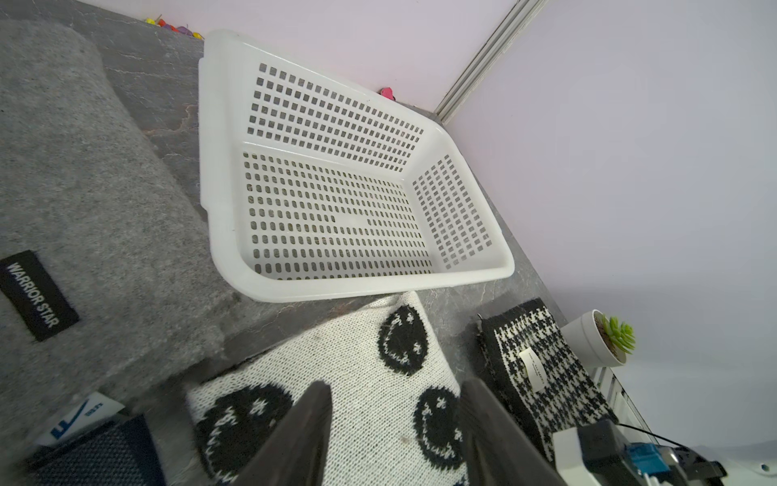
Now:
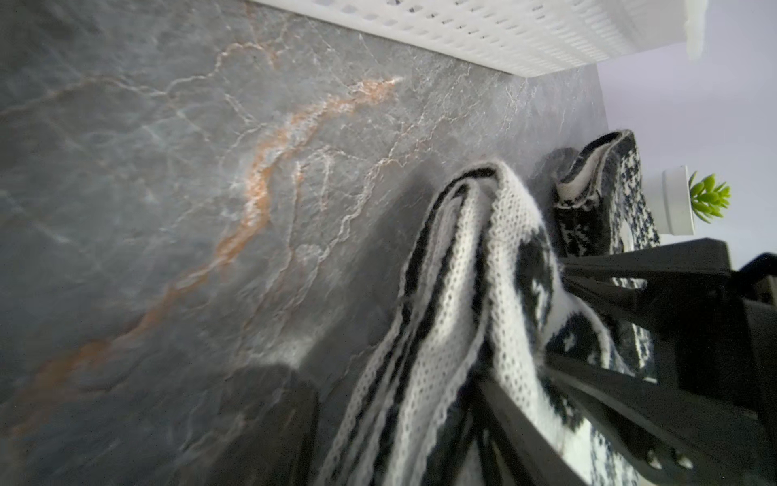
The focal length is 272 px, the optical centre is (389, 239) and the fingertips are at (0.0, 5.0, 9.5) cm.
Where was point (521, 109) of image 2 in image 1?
[441, 294]
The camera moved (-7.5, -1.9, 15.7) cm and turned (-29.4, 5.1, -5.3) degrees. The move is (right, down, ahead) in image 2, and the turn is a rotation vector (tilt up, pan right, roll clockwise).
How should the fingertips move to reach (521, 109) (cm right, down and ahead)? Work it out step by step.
In image 1: (441, 294)
Lens distortion: small
Corrected for the turn = (441, 294) rotated by (29.4, -5.1, 5.3) degrees = (418, 155)
Shift in x = 418 - 521 = -103 px
Pixels from centre = 418 - 389 = 29 px
Depth = (focal length * move right - pixels from centre * move ahead) / shift = (272 * (-7.5) - 29 * 15.7) / (-103) = (-2040 - 455.3) / (-103) = -2495.3 / (-103) = 24.2 cm
Right of the camera ≈ 11.8 cm
Down from the camera ≈ -10.8 cm
Offset = (right, down, depth) - fingertips = (11.8, -10.8, 24.2) - (0.0, 5.0, 9.5) = (11.8, -15.8, 14.7) cm
Would the fingertips close on that exact spot? no
